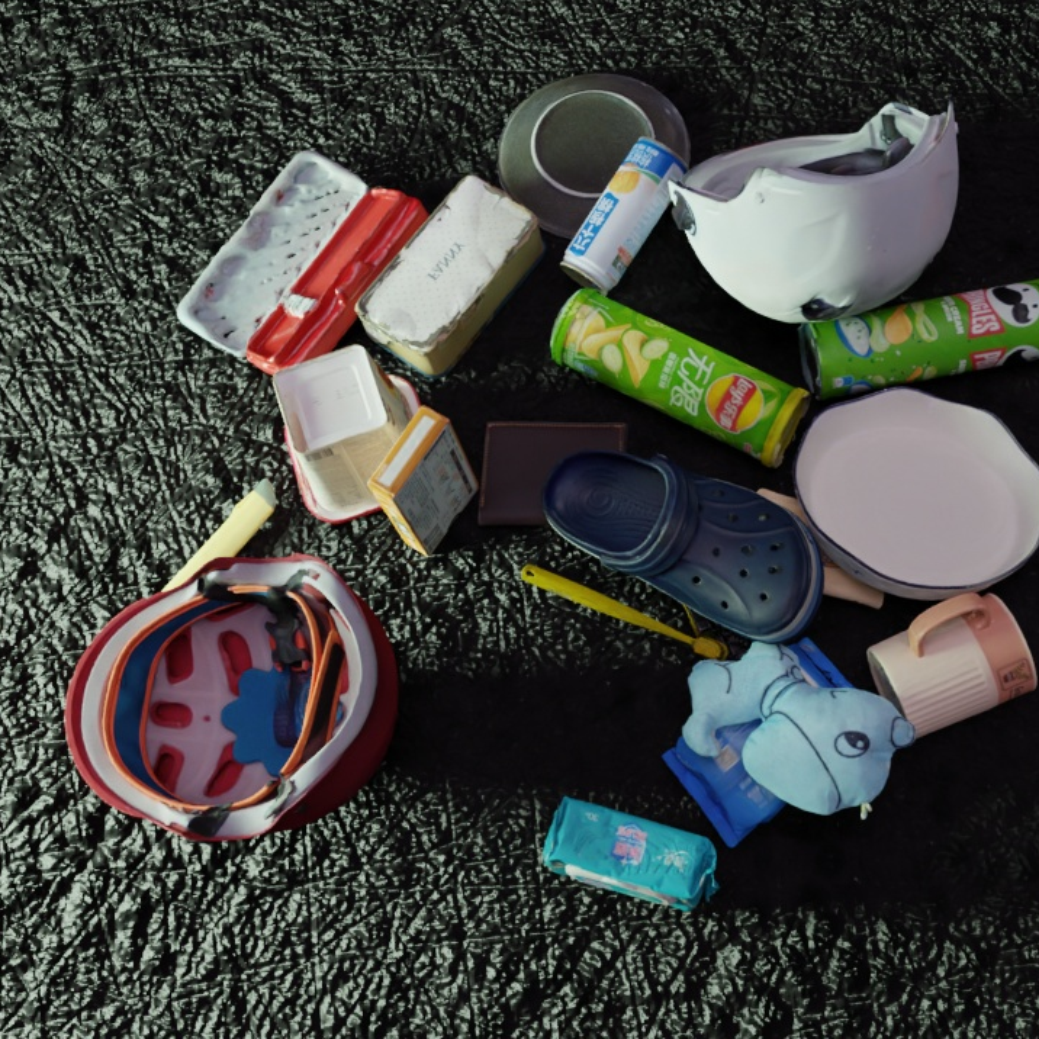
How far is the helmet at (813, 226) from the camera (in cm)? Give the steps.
Opposite edges: (672, 217), (959, 129)
True size across the line of sight ≈ 24.8 cm
Size in pixels = √((959 − 672)² + (217 − 129)²) = 300 px
Focal length ≈ 1330 px
Distance = focal length × true size / size in pixels = 1330 × 24.8 / 300 = 109.9 cm
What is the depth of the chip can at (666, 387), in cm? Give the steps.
Opposite edges: (556, 318), (796, 433)
True size across the line of sight ≈ 22.4 cm
Size in pixels = √((796 − 556)² + (433 − 318)²) = 266 px
Distance = focal length × true size / size in pixels = 1330 × 22.4 / 266 = 112.0 cm
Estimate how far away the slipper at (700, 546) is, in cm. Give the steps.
Opposite edges: (555, 468), (818, 607)
True size across the line of sight ≈ 22.8 cm
Size in pixels = √((818 − 555)² + (607 − 468)²) = 297 px
Distance = focal length × true size / size in pixels = 1330 × 22.8 / 297 = 102.1 cm
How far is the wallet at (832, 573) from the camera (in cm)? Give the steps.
Opposite edges: (762, 489), (872, 608)
True size across the line of sight ≈ 13.1 cm
Size in pixels = √((872 − 762)² + (608 − 489)²) = 162 px
Distance = focal length × true size / size in pixels = 1330 × 13.1 / 162 = 107.5 cm
